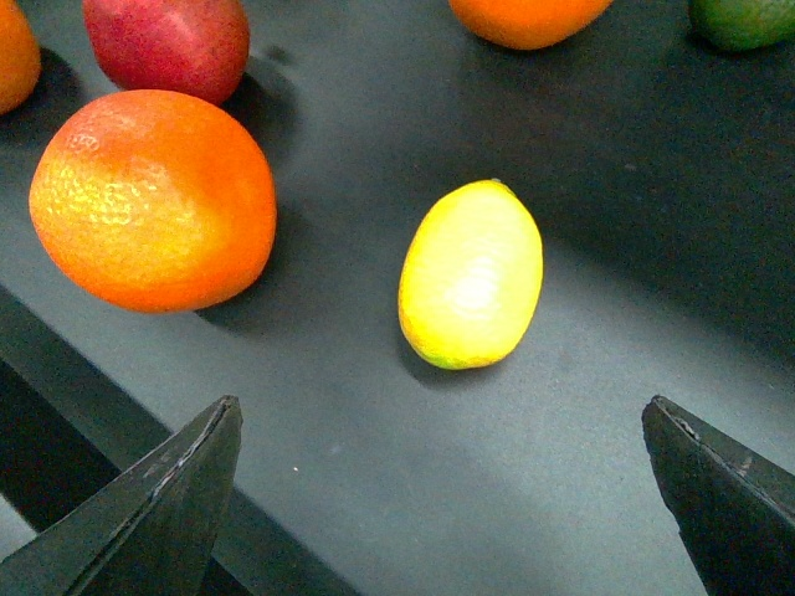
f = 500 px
Input: Is the lime's pixel x-coordinate greater than half the image width?
Output: yes
Input: If a robot asked for the rightmost of the yellow lemon and the lime picked the yellow lemon, did it make a mistake?
Output: yes
Input: After mirroring the image top-to-bottom, on which side of the gripper, left or right, would the red apple sit?
Output: left
Input: If this picture were rotated 180 degrees, would the red apple end up to the left or right of the yellow lemon?
Output: right
Input: Scanning the photo from top to bottom, which of the yellow lemon or the lime would you reach last?
Output: the yellow lemon
